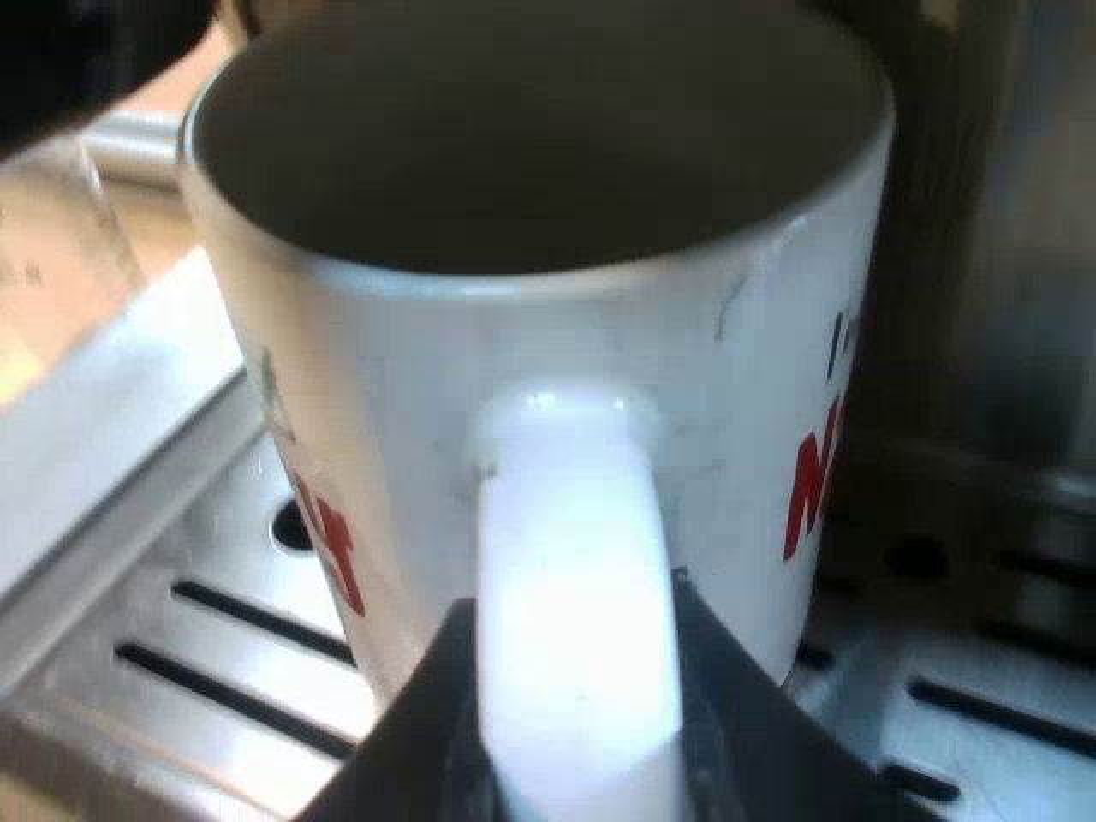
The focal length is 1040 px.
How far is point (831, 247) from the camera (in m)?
0.114
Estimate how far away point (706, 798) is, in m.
0.077
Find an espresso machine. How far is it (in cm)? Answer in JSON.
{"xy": [946, 680], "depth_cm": 16.8}
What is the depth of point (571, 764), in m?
0.081
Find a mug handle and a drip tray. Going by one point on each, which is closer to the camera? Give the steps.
Mug handle: at (576, 637), depth ≈ 8.5 cm
Drip tray: at (184, 684), depth ≈ 18.9 cm
Comparison: 8.5 < 18.9
Closer: mug handle
